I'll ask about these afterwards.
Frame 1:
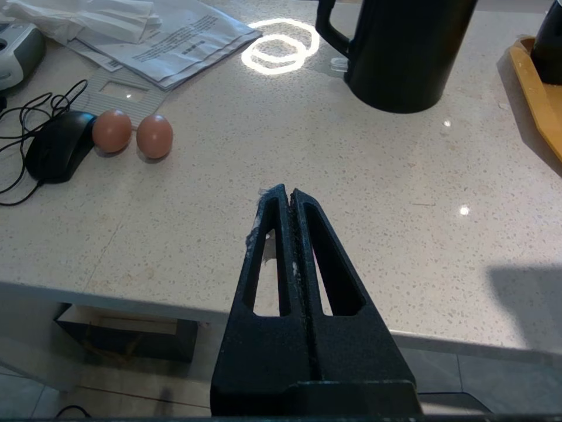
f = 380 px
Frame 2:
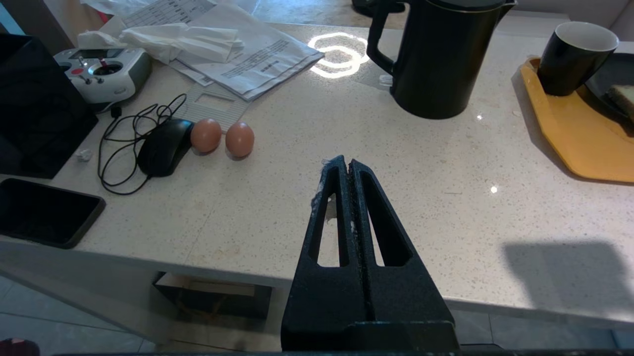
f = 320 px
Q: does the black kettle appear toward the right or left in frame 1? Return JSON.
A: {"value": "right"}
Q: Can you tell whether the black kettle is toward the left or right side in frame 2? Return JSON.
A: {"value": "right"}
